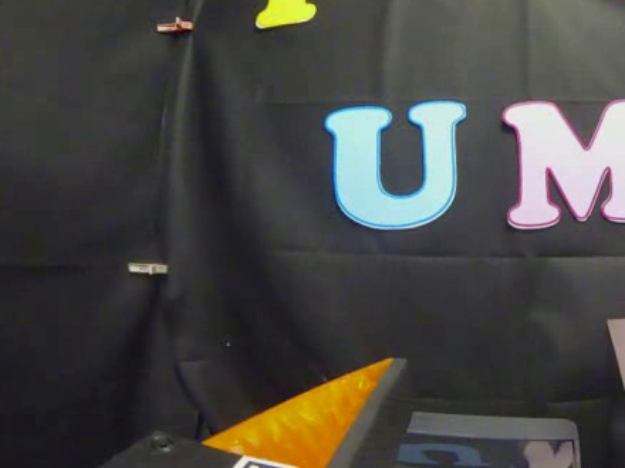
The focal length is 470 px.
Query: How far into the scene is the point at (520,392), counting from the camera?
Result: 88.6 centimetres
Query: Could you work out the distance between the point at (422,180) and the point at (520,392)?
Result: 57.2 centimetres
Query: Check: the point at (487,122) nearer than 200 centimetres to camera? (Y/N)
Result: Y
Query: Camera distance of the point at (492,321)?
Result: 91.2 centimetres
Query: Say how far the point at (510,380) is from the point at (537,29).
Result: 93.1 centimetres
Query: At what distance from the camera does the point at (365,58) appear?
Result: 103.3 centimetres
Query: Depth of the point at (537,29) from the viewer?
Result: 88.4 centimetres
Query: How far off is the point at (422,180) from whoever took this picture?
Result: 97.0 centimetres
